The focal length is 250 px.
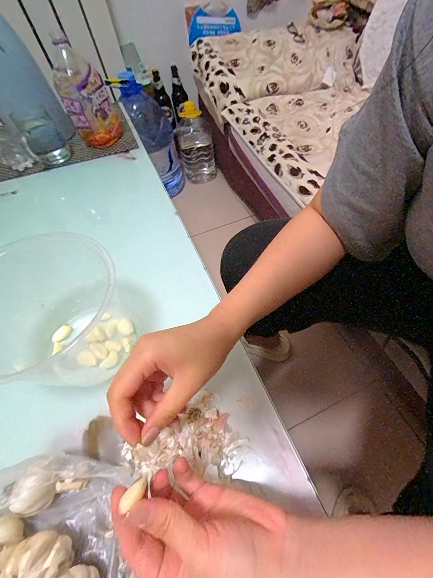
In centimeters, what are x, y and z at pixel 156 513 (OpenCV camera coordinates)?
(-3.7, 14.5, 16.7)

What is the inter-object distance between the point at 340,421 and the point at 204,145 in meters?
1.228

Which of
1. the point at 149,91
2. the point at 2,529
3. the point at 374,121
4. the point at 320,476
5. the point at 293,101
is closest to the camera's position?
the point at 374,121

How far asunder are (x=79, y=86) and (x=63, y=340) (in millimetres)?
542

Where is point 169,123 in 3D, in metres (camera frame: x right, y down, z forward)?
(-0.210, -0.771, 1.211)

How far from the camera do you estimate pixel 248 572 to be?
0.149 meters

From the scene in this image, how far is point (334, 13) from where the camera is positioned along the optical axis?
956 mm

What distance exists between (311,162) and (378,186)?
1.702 feet

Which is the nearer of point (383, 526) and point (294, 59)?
point (383, 526)

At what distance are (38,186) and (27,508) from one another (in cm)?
63.2

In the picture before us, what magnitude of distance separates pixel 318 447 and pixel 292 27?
1.511 m

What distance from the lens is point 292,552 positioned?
0.160m

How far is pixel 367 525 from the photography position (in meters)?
0.175

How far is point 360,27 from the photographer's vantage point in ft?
3.362

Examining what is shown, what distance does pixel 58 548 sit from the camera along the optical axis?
22.8cm

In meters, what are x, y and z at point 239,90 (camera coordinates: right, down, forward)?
(0.088, -0.708, 0.905)

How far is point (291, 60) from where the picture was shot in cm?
95.4

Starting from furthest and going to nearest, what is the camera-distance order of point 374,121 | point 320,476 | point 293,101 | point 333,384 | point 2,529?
1. point 293,101
2. point 333,384
3. point 320,476
4. point 2,529
5. point 374,121

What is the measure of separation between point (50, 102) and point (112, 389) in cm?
67.5

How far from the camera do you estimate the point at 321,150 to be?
731mm

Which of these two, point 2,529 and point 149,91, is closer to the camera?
point 2,529

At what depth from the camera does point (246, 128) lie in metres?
0.829

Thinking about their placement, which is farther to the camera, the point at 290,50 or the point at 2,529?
the point at 290,50
